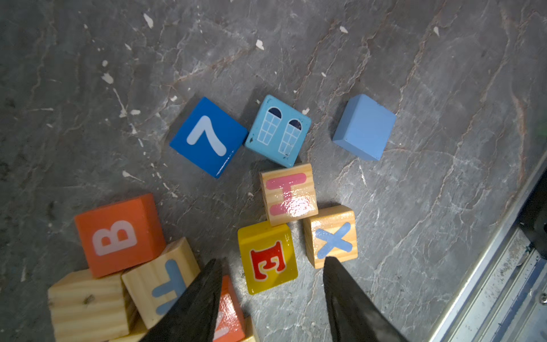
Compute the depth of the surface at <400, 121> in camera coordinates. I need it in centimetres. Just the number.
14.0
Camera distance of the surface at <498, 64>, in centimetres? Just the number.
15.9
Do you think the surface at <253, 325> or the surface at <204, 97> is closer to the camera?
surface at <204, 97>
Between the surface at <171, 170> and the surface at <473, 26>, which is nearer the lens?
surface at <171, 170>
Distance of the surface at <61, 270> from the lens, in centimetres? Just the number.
9.8
